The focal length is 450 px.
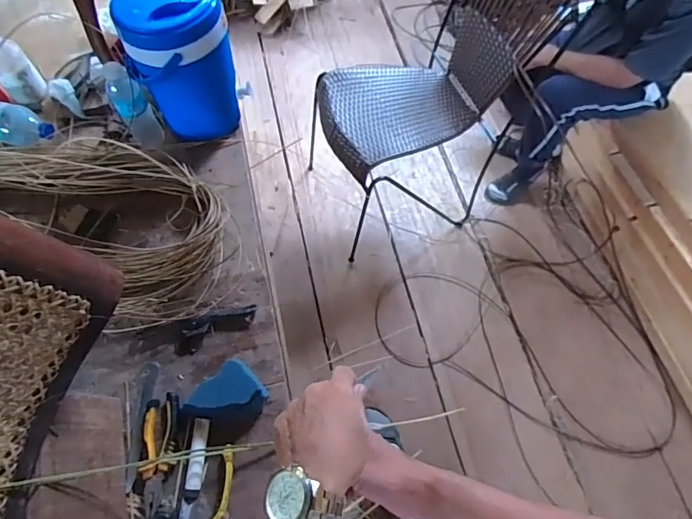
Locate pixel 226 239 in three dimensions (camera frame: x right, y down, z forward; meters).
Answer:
(-0.215, -0.035, 0.797)

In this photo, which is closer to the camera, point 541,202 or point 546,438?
point 546,438

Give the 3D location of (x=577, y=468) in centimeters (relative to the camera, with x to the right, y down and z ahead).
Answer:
(64.2, 58.5, 132.2)

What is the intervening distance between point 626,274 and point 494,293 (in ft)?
1.338

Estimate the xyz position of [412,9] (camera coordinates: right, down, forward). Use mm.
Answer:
(301, -1165, 2162)

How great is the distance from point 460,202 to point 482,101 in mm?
454

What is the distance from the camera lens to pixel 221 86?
813mm

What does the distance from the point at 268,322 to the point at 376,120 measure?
777 mm

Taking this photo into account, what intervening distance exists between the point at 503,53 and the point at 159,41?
0.914m

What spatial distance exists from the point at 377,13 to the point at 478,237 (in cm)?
125.3

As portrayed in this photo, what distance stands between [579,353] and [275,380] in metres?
1.131

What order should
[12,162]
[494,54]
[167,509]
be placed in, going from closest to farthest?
[167,509] → [12,162] → [494,54]

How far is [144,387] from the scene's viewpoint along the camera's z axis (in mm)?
692

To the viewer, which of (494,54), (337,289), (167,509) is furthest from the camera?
(337,289)

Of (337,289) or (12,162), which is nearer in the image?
(12,162)

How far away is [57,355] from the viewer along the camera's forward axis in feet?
1.613

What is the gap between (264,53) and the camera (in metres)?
2.016

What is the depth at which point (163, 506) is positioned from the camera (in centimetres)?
61.3

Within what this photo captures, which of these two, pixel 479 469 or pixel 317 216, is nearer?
pixel 479 469

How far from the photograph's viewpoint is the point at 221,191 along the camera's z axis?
2.678 ft

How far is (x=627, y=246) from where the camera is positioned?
1.520 meters

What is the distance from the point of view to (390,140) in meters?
1.260

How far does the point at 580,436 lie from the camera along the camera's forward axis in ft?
4.467
